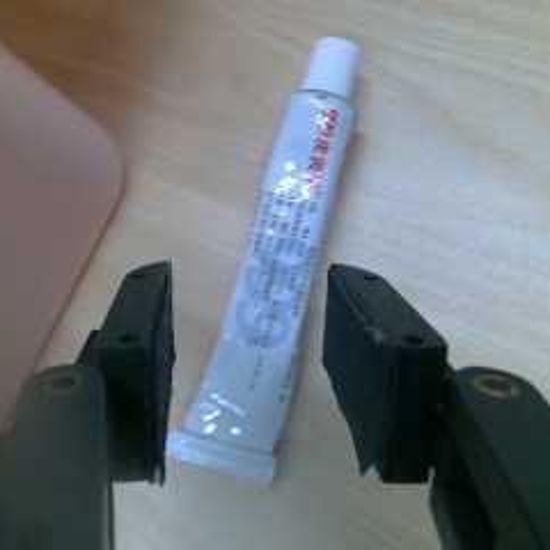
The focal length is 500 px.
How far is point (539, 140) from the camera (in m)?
0.138
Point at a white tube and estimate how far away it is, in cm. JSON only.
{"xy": [285, 262], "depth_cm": 14.6}
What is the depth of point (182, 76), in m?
0.181
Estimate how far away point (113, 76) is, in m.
0.191
